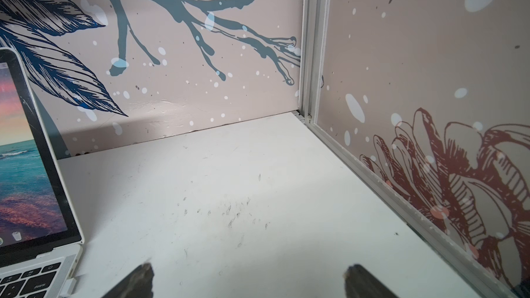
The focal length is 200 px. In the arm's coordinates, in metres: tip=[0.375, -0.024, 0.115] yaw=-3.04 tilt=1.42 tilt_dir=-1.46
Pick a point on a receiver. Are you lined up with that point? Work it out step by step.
Receiver: at (70, 287)
Spot straight below the gripper: below the picture
Error right in the picture: about -0.193 m
Error up in the picture: about 0.048 m
Picture right, in the arm's axes = (cos(yaw), sin(yaw)) = (cos(-3.04), sin(-3.04)) = (-0.995, -0.101)
Picture up, in the arm's axes = (-sin(yaw), cos(yaw)) = (0.101, -0.995)
Move = error right * picture right + error up * picture up = -0.193 * (-0.995, -0.101) + 0.048 * (0.101, -0.995) = (0.197, -0.028) m
New position = tip + move = (0.375, -0.024) + (0.197, -0.028) = (0.572, -0.052) m
Distance to move = sqrt(0.197^2 + (-0.028)^2) = 0.199 m
Lined up (within 0.02 m)? 0.199 >= 0.02, so no
